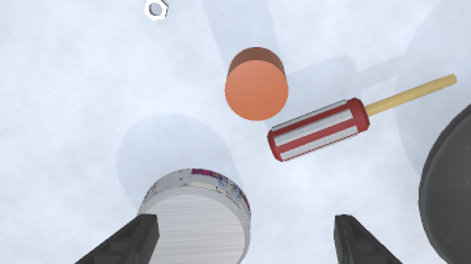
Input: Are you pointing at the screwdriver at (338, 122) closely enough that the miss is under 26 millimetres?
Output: No
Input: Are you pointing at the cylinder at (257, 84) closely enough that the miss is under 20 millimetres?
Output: Yes
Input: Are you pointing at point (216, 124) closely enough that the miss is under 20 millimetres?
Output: No
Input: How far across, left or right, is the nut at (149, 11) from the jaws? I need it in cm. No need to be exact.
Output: left 7
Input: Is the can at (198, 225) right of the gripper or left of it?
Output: left
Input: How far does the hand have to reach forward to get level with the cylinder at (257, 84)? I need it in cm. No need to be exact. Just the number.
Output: 13
